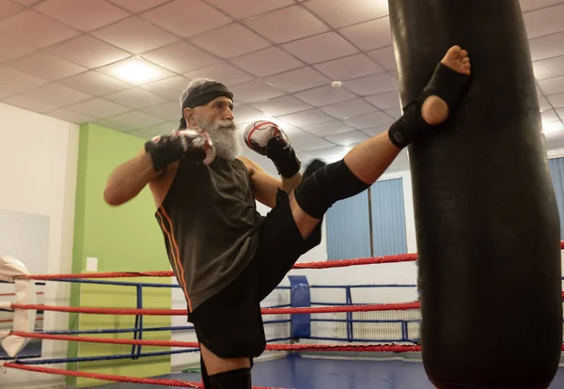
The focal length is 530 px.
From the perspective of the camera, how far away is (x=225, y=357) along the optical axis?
136 cm

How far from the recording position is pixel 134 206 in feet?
19.3

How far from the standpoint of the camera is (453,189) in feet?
3.70

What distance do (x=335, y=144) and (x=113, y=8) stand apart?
145 inches

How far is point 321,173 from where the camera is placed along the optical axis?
1328 mm

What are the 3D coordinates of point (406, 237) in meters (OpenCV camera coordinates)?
(1.75, 0.60, 7.43)

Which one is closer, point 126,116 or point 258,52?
point 258,52

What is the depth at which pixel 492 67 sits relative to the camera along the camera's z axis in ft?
3.76

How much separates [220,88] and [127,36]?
245 centimetres

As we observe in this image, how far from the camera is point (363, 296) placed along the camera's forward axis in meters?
7.05

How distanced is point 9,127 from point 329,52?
3.13m

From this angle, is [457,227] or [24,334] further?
[24,334]

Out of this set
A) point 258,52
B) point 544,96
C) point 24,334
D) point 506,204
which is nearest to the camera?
point 506,204

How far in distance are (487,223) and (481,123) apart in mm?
212

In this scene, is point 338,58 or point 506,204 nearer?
point 506,204

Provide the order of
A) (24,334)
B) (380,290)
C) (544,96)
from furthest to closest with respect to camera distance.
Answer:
(380,290) > (544,96) > (24,334)

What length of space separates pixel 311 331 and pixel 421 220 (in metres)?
6.37

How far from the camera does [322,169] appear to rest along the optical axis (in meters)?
1.34

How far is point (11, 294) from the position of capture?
461 cm

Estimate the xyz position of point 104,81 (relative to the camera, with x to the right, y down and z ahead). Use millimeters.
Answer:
(-1519, -971, 4535)

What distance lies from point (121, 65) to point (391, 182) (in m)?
4.75

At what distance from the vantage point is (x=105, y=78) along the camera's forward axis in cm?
448

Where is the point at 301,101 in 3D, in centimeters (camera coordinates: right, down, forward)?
(19, -91, 513)
